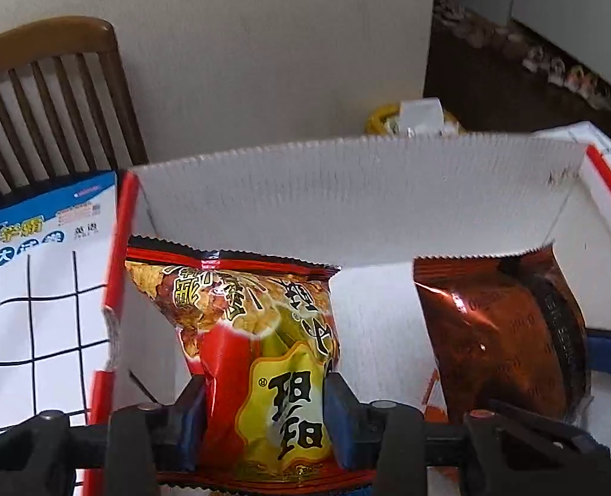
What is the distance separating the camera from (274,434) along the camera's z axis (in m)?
0.126

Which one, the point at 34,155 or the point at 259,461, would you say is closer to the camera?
the point at 259,461

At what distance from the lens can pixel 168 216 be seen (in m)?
0.249

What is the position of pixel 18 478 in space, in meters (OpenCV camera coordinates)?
(-0.048, 0.039, 0.057)

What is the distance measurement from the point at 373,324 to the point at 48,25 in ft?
2.486

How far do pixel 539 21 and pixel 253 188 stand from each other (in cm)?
238.4

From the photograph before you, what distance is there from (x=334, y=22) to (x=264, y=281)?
38.69 inches

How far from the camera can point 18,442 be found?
0.071 meters

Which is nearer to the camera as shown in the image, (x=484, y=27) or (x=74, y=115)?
(x=74, y=115)

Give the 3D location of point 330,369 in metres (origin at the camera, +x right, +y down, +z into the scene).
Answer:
(0.009, 0.041, 0.148)

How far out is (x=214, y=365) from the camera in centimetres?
12.6

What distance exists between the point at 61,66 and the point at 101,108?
4.79 inches

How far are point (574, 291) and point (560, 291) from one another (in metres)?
0.142

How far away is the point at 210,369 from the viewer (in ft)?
0.413

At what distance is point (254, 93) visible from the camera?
3.369 ft

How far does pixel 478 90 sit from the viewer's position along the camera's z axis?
1860 mm

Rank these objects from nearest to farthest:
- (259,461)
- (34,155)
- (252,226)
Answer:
(259,461), (252,226), (34,155)

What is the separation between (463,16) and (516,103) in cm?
80.7

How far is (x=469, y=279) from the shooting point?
15.6 centimetres

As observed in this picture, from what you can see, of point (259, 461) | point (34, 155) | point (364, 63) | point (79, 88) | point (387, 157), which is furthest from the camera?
point (364, 63)

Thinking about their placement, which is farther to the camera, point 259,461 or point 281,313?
point 281,313

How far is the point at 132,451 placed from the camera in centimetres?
7.4

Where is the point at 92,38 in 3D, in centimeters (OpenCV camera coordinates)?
(-35.8, -37.0, 65.1)
